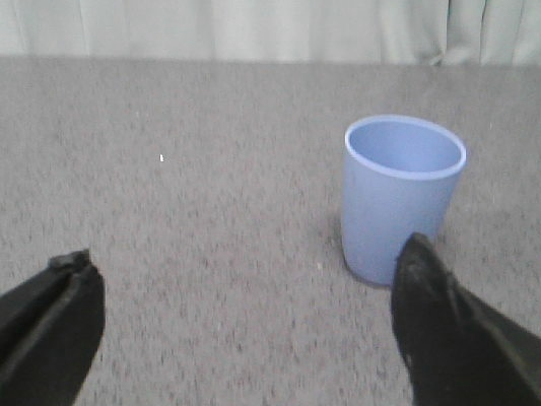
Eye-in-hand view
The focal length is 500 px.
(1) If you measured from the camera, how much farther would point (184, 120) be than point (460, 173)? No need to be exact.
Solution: Something like 27 centimeters.
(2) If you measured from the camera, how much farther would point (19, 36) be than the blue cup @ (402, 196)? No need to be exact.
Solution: Something like 40 centimeters.
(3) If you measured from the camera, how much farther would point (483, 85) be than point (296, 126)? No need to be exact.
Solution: Something like 11 centimeters.
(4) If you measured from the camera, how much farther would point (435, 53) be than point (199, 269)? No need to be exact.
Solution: Something like 36 centimeters.
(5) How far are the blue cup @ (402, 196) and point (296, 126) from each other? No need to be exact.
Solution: Straight line: 29 centimeters.
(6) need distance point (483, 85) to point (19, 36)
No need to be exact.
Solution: Roughly 66 centimeters in a straight line.
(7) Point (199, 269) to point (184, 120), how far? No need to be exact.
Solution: About 26 centimeters.
